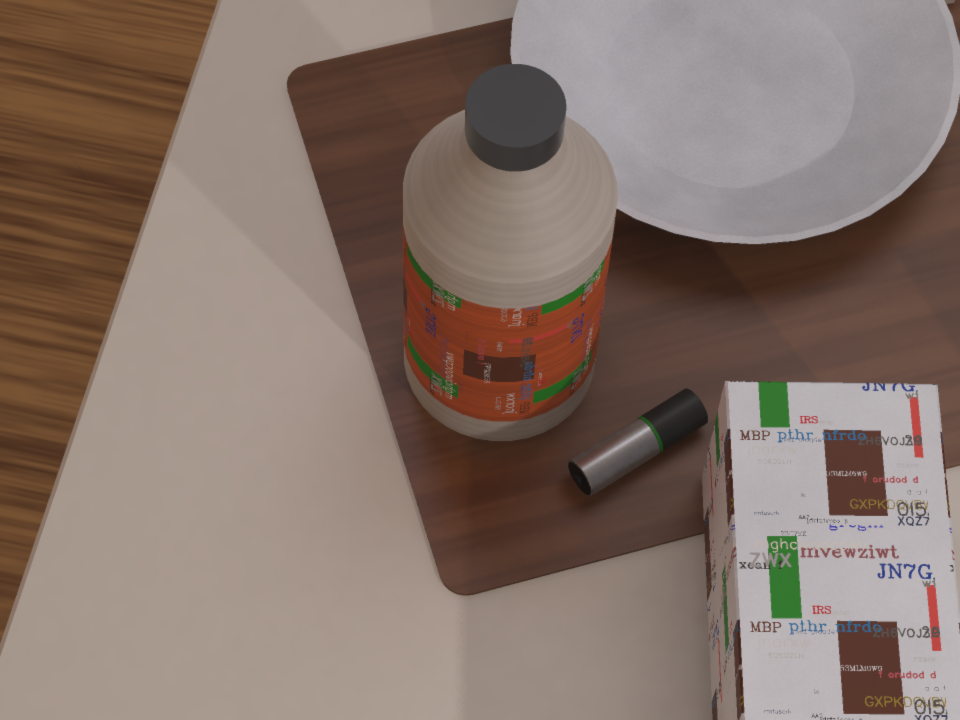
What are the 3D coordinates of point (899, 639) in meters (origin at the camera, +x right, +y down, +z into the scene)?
(0.126, 0.084, 0.726)

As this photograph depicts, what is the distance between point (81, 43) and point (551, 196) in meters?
1.024

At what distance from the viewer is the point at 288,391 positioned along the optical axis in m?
0.843

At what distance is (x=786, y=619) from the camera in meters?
0.728

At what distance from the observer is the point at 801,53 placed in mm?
911

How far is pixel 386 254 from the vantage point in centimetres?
86.9

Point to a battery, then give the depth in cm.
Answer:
[638, 442], 82.0 cm

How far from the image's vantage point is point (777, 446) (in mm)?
756

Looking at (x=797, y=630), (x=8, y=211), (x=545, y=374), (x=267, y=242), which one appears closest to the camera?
(x=797, y=630)

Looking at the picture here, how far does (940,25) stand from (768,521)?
245mm

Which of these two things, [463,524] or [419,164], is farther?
[463,524]

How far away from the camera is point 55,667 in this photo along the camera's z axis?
79.3 cm

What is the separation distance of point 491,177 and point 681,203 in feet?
0.521

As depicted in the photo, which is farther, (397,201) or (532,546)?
(397,201)

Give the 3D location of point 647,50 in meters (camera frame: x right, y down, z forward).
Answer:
(0.063, -0.117, 0.910)

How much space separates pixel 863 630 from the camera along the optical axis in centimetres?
72.7

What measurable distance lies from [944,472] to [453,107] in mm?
250

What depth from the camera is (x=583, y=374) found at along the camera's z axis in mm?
822
